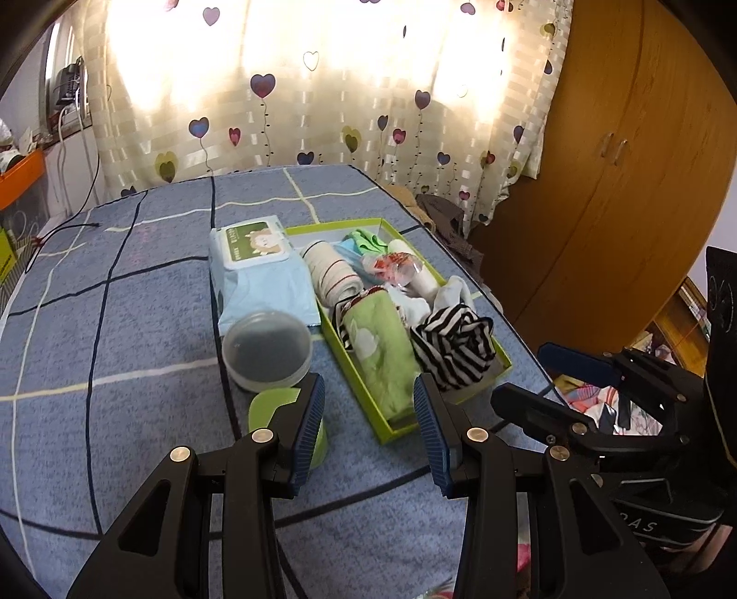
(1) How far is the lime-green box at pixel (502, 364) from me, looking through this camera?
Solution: Close to 27 cm.
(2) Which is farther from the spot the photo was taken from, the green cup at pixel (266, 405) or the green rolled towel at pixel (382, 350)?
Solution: The green rolled towel is further away.
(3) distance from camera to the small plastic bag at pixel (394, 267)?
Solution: The small plastic bag at pixel (394, 267) sits about 29 cm away.
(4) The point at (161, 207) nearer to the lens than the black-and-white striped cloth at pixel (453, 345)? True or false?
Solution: false
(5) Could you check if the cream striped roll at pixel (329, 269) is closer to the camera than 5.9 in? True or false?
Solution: false
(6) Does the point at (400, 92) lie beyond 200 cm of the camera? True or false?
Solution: false
